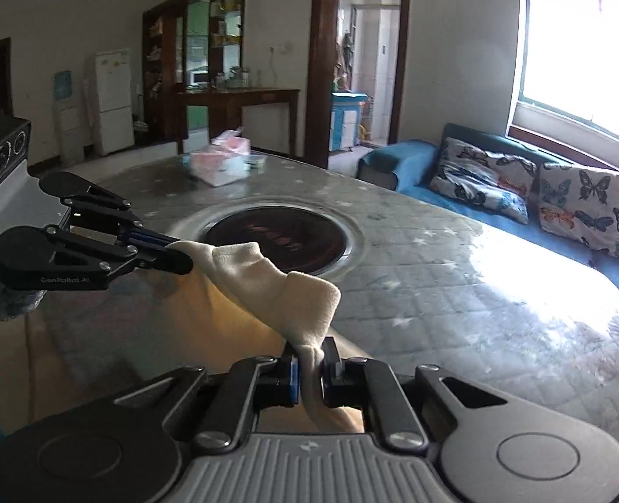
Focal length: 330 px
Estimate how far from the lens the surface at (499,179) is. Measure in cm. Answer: 161.5cm.
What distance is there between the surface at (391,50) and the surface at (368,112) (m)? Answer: 1.025m.
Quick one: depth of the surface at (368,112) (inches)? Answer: 162.6in.
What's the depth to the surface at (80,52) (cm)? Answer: 293.0cm.
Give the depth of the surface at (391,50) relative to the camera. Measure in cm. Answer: 386.7cm.
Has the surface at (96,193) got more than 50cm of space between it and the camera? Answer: No.
